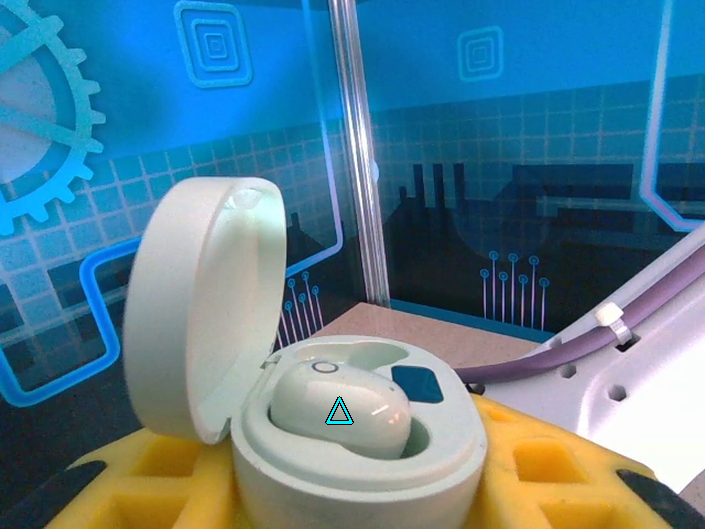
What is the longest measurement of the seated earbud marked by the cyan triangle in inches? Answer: I'd guess 0.8 inches.
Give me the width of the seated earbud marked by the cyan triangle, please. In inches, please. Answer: I'd estimate 0.5 inches.
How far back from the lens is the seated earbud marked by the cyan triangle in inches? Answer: Approximately 2.3 inches.
